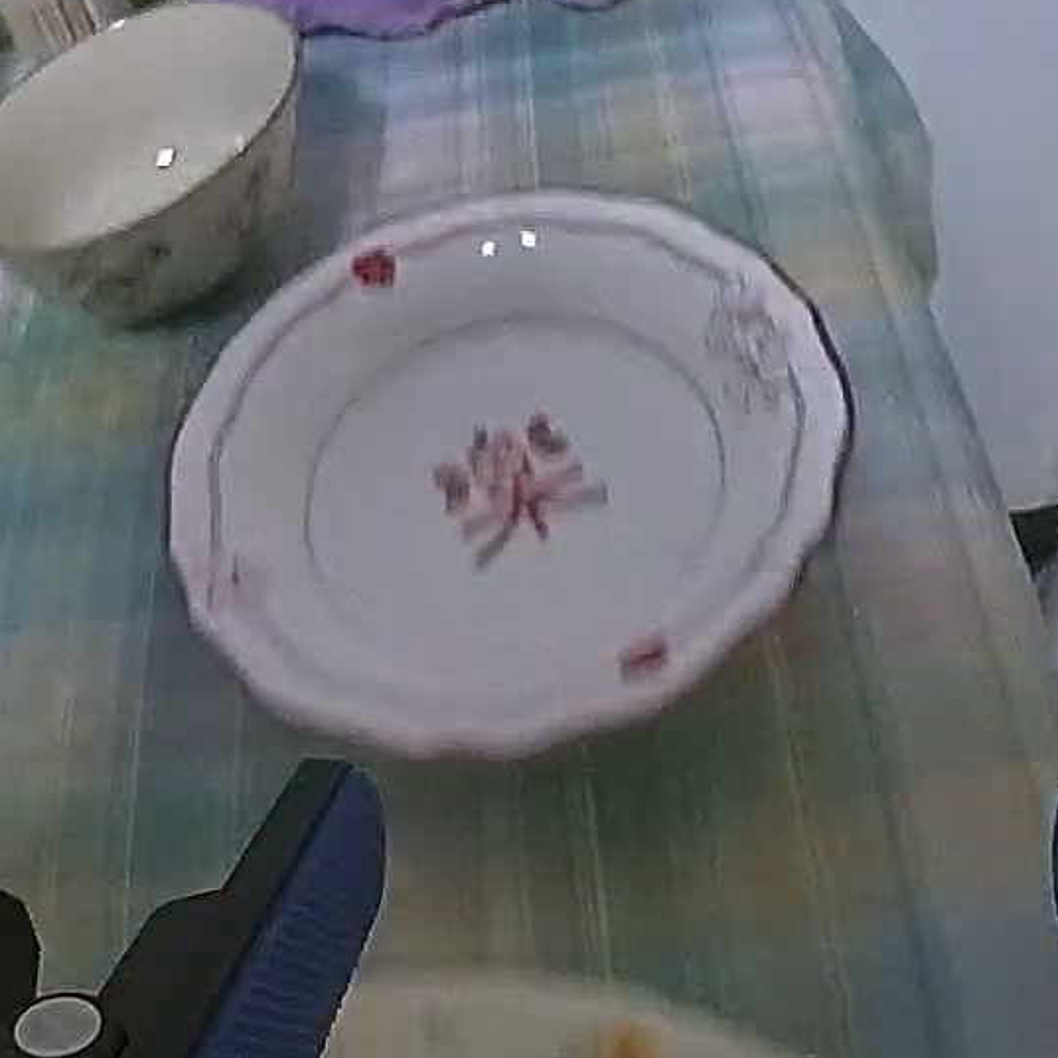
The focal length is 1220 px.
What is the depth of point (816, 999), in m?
0.24
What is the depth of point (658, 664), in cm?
26.1
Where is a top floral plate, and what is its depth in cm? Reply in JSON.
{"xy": [510, 460], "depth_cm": 32.6}
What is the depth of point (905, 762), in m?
0.28
